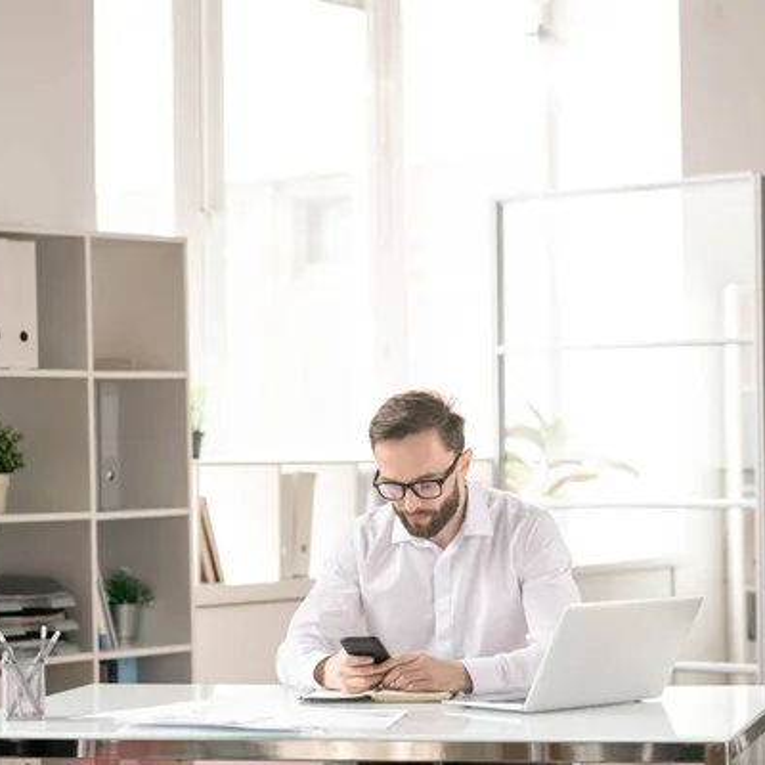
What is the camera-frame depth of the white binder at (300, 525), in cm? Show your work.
Edge pixels: (298, 471), (298, 578)
Real size across the line of sight: about 32.5 cm
Apparent size = 578 - 471 = 107 px
Focal length: about 1870 px
Distance = focal length * real size / apparent size = 1870 * 32.5 / 107 = 568.0 cm
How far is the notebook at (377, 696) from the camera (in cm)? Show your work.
Edge pixels: (300, 696), (454, 696)
Real size across the line of sight: about 31.5 cm
Apparent size = 454 - 300 = 154 px
Distance = focal length * real size / apparent size = 1870 * 31.5 / 154 = 382.5 cm
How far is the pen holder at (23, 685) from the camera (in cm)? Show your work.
Edge pixels: (23, 658), (23, 719)
Real size across the line of sight: about 12.0 cm
Apparent size = 719 - 658 = 61 px
Distance = focal length * real size / apparent size = 1870 * 12.0 / 61 = 367.9 cm
